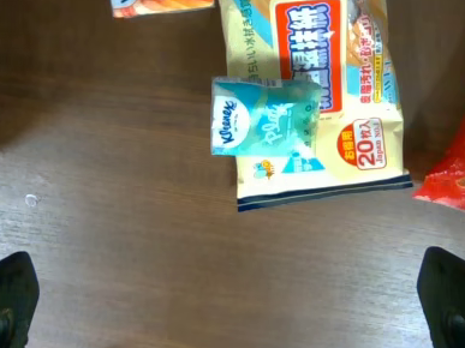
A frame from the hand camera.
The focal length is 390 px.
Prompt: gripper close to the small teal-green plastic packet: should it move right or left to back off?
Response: Left

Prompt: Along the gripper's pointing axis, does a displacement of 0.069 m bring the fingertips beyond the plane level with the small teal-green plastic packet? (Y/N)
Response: N

